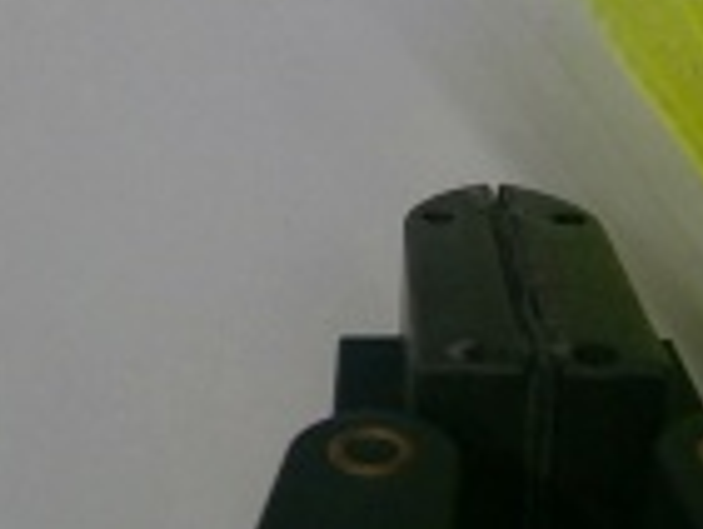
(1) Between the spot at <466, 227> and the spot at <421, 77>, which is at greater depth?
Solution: the spot at <421, 77>
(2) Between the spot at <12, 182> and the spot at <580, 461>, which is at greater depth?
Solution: the spot at <12, 182>
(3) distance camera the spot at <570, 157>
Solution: approx. 14 cm
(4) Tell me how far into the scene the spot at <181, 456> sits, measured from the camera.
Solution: approx. 14 cm
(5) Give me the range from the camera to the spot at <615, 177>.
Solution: approx. 14 cm
